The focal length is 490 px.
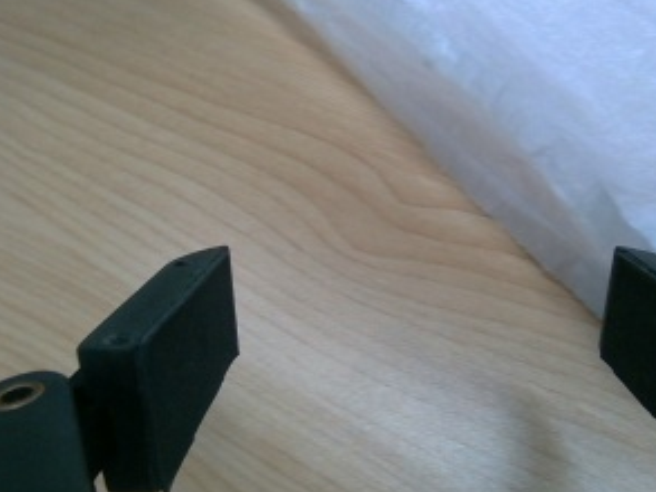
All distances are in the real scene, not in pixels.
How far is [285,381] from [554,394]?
6.9cm

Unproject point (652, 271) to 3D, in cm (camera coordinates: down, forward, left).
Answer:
(0.5, 8.0, -5.7)

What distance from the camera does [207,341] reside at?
0.087 meters

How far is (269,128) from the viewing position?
193 millimetres

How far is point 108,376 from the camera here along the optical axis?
0.217ft

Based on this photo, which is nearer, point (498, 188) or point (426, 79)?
point (498, 188)

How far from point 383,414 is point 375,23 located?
18.9 cm

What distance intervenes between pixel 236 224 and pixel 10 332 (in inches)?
2.75

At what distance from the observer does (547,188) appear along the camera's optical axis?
159 mm

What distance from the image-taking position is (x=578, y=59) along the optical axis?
0.204 m

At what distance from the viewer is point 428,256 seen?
0.490 ft

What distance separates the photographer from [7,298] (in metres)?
0.154

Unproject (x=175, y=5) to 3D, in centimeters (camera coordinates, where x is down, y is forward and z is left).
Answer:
(-12.5, 25.9, 7.8)

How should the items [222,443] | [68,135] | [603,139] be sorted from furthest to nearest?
[68,135]
[603,139]
[222,443]

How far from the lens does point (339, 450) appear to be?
0.118 meters

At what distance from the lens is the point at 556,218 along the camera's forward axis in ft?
0.497

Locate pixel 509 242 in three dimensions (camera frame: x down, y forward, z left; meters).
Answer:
(-0.001, 0.150, -0.058)

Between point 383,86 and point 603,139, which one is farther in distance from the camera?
point 383,86

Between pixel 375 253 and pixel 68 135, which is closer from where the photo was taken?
pixel 375 253

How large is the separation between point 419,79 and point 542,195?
0.079m

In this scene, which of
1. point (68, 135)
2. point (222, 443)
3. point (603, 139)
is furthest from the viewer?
point (68, 135)

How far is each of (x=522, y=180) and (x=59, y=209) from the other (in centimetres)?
16.0

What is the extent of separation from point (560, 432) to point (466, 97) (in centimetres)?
13.4
